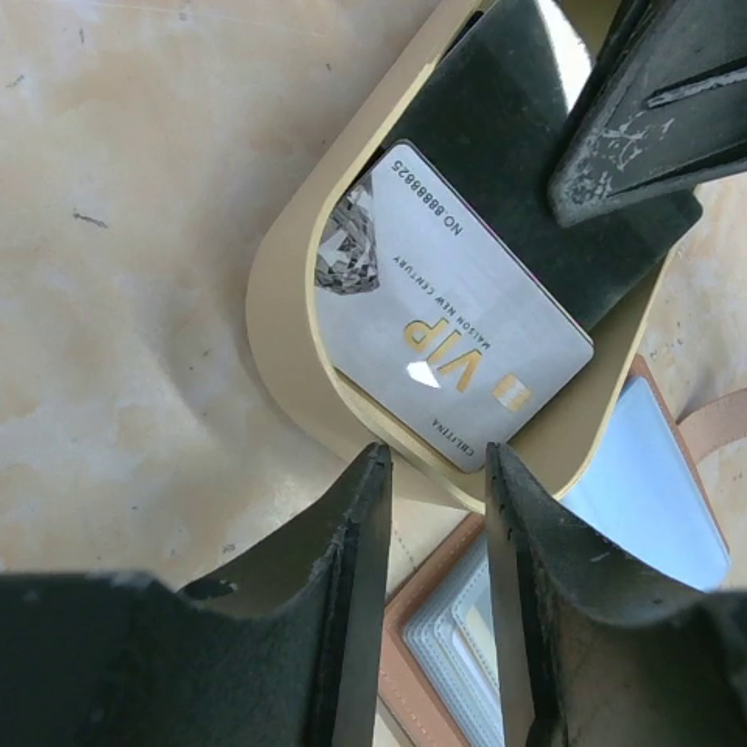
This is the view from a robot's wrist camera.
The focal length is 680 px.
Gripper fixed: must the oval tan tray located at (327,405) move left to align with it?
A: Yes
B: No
B
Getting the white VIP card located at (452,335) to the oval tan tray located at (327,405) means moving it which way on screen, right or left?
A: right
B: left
B
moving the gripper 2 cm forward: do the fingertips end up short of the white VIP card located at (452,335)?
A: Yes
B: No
A
